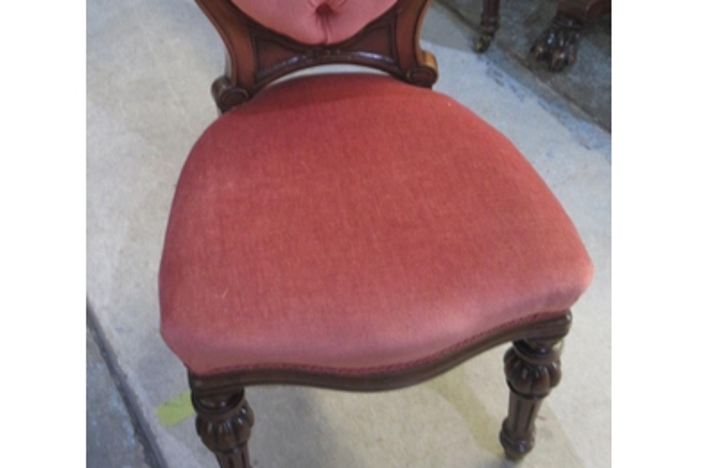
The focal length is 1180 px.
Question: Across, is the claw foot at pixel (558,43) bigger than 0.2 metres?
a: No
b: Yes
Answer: a

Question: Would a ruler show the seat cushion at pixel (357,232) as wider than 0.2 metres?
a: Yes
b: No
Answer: a

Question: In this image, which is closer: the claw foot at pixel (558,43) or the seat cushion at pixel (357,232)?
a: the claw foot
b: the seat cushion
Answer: b

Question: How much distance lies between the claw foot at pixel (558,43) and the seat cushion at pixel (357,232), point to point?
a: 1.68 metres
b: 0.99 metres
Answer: b

